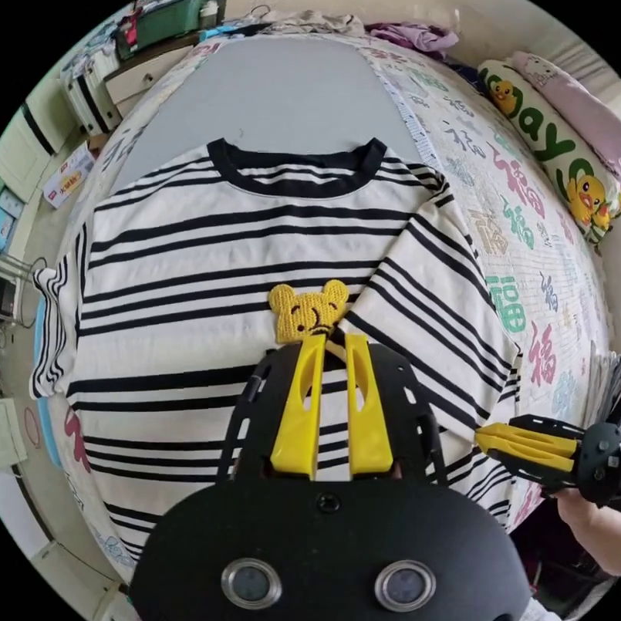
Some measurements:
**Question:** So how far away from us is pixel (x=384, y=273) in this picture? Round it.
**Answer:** Roughly 0.19m

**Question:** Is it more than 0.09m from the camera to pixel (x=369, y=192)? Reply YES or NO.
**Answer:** YES

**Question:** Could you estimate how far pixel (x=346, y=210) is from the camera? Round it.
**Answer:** Roughly 0.20m

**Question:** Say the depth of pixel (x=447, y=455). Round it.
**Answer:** Roughly 0.17m

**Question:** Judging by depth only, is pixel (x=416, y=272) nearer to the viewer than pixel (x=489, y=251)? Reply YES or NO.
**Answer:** YES

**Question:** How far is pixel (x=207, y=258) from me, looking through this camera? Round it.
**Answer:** Roughly 0.18m

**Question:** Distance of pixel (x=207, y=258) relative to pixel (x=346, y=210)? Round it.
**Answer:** Roughly 0.14m

